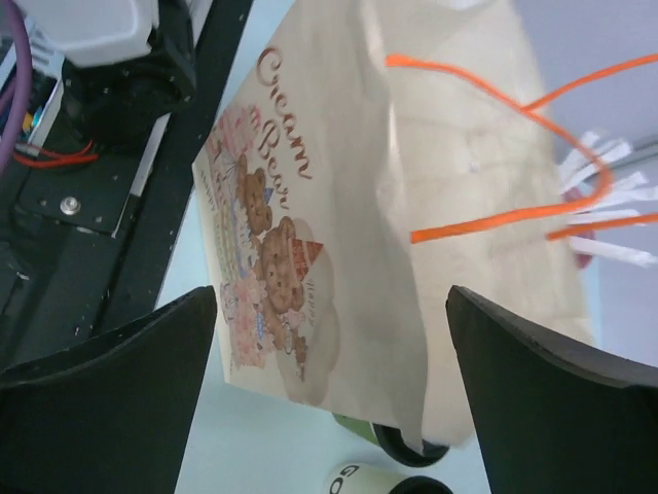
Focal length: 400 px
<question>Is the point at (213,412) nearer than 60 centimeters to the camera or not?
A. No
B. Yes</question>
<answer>B.</answer>
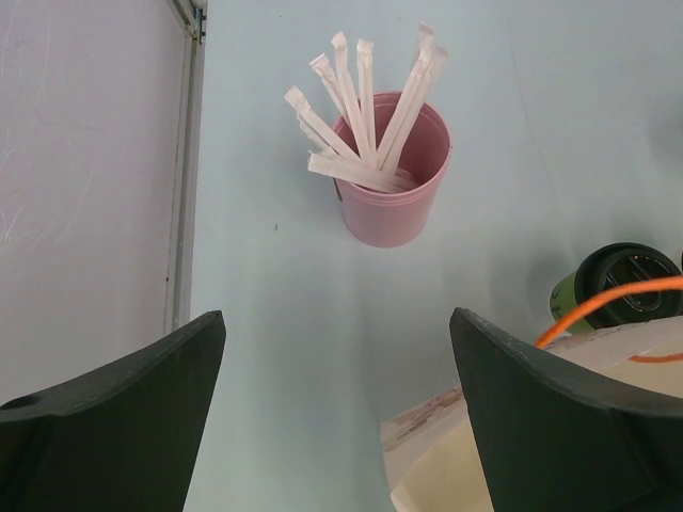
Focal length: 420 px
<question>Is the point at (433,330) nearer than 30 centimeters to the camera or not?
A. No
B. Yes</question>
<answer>A.</answer>
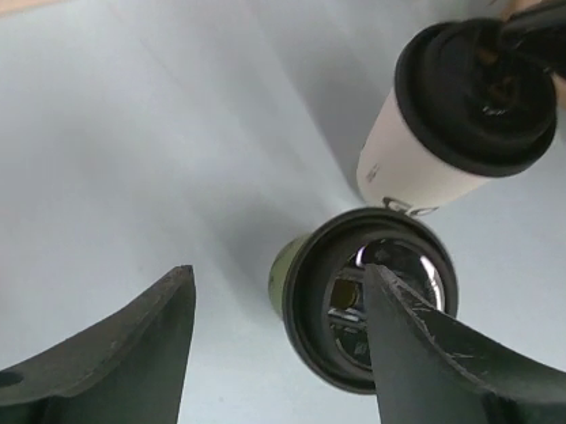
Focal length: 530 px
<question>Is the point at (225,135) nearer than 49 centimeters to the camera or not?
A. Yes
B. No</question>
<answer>A.</answer>
